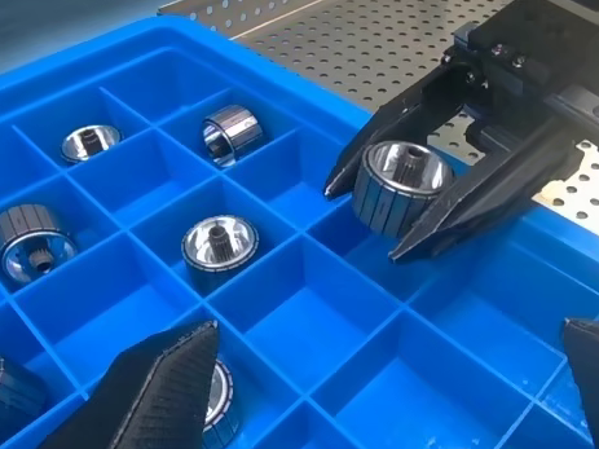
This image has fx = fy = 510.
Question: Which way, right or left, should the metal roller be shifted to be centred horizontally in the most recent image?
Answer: left

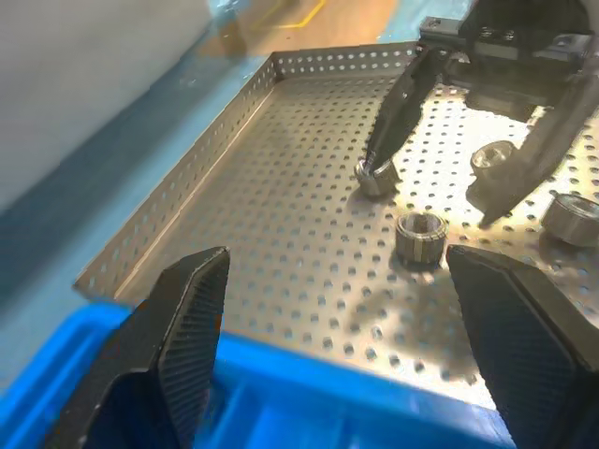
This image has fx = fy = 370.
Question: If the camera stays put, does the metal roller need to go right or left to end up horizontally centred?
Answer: left

